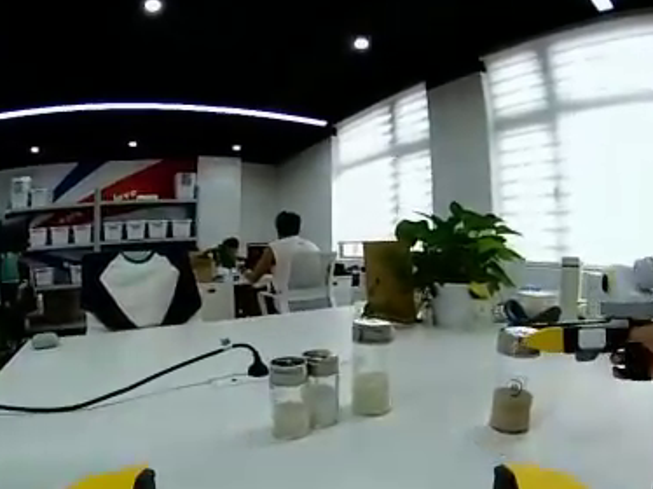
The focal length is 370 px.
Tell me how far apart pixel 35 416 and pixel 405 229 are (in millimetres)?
1029

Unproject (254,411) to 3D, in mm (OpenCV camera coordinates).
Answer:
(-98, 220, 446)

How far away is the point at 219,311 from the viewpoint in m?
2.87

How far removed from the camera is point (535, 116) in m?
2.28

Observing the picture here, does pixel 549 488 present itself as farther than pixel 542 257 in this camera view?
No

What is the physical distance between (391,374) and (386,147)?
349.5 cm

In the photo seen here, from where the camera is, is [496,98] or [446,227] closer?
[446,227]

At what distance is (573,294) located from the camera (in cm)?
97.1

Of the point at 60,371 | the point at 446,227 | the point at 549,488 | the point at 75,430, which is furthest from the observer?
the point at 446,227

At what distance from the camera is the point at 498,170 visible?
2.60 meters

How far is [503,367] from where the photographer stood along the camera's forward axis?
0.36 meters

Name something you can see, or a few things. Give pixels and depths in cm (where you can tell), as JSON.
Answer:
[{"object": "curved light strip", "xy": [86, 109]}, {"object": "potted plant", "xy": [456, 254], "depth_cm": 98.8}]

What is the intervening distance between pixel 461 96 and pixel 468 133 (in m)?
0.36

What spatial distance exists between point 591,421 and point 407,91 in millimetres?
3666

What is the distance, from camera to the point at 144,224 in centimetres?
454.2

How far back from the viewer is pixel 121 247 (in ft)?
14.34

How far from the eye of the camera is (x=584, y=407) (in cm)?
38.6

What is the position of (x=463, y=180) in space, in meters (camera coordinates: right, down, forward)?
(1.116, -0.555, 2.853)
